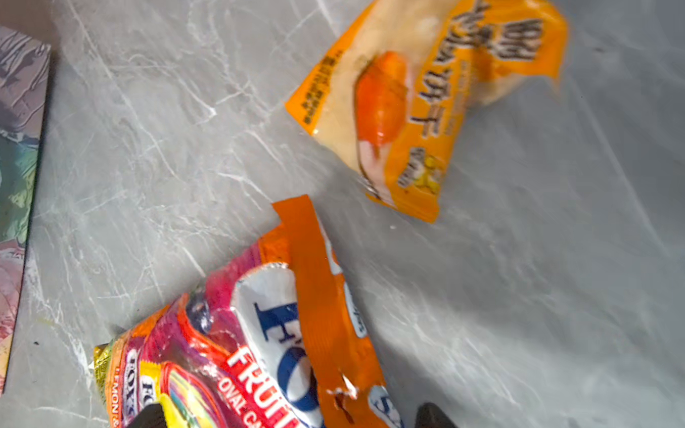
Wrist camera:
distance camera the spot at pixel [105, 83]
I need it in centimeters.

approx. 17.2 cm

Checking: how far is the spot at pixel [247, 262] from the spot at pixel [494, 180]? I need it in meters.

approx. 0.102 m

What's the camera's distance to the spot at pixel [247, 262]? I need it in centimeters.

approx. 13.0 cm

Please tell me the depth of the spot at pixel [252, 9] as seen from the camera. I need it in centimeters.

approx. 16.0 cm

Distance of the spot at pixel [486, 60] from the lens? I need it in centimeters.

approx. 11.8 cm

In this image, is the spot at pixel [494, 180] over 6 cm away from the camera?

yes

